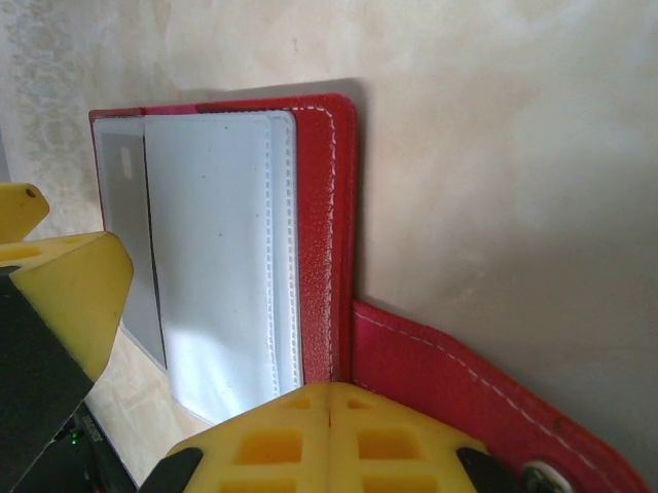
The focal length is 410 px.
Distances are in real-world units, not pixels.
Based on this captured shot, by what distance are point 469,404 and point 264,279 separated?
55 mm

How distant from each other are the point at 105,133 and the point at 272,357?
0.408 feet

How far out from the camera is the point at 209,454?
0.205ft

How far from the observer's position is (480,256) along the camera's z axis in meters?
0.065

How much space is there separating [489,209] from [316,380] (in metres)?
0.056

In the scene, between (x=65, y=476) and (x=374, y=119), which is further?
(x=65, y=476)

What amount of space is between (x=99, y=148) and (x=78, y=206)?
3.94 inches

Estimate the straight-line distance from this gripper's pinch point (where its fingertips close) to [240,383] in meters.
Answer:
0.038

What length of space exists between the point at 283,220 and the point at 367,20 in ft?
0.142

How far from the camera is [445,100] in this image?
0.064 m

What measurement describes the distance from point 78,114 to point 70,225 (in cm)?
9.6

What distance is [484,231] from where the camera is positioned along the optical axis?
0.208 ft

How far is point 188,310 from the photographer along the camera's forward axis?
0.440ft

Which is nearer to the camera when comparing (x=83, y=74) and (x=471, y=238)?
(x=471, y=238)

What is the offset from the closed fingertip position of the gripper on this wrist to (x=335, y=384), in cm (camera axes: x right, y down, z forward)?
(0.1, -0.6, -0.6)

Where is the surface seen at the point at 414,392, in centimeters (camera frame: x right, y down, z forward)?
(1.6, 2.7, 7.7)

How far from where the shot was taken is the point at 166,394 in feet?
0.637

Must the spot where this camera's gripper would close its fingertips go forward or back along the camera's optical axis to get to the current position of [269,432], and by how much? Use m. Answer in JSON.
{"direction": "back", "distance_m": 0.023}

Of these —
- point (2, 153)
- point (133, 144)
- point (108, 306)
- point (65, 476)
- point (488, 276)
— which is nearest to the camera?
point (488, 276)

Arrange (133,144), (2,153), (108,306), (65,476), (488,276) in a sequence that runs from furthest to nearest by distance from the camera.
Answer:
(2,153) → (65,476) → (133,144) → (108,306) → (488,276)

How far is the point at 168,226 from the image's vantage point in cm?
13.3

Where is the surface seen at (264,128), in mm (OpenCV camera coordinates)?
(-14, -27, 90)

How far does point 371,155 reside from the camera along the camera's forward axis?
7.7 centimetres

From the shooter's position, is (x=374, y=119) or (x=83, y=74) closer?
(x=374, y=119)

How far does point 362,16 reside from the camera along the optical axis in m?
0.073

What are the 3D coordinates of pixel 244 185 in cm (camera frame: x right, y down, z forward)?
(-2.1, -1.6, 9.9)

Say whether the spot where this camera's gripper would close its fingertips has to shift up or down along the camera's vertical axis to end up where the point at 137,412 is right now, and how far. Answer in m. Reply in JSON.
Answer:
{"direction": "down", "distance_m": 0.062}
